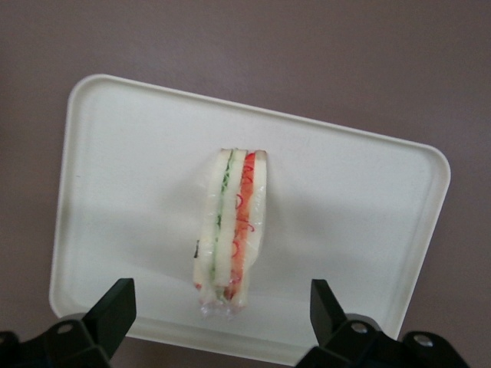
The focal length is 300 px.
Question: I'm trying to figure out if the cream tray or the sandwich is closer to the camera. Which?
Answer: The sandwich

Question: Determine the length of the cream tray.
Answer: 393 mm

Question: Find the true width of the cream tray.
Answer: 274 mm

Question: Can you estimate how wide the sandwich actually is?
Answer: 49 mm

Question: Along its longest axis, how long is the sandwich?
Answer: 132 mm

